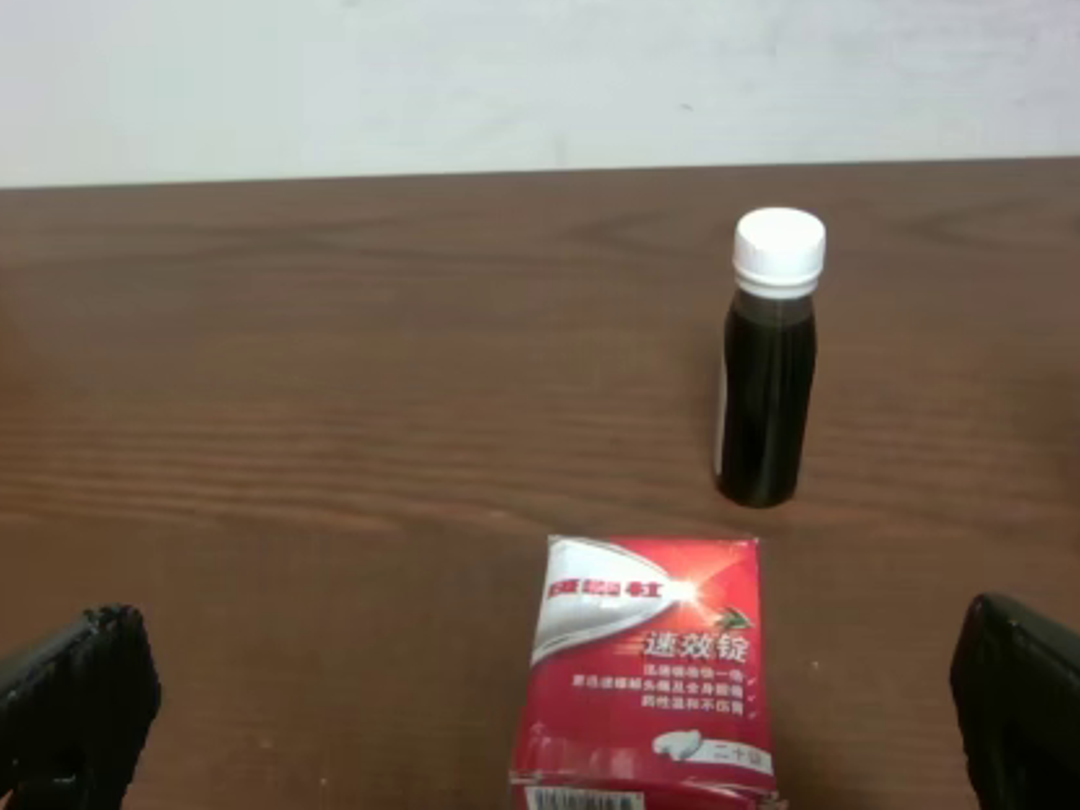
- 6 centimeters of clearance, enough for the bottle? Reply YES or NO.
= YES
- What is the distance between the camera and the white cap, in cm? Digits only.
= 27.4
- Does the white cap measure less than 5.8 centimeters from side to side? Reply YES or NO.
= YES
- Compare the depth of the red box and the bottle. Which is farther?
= bottle
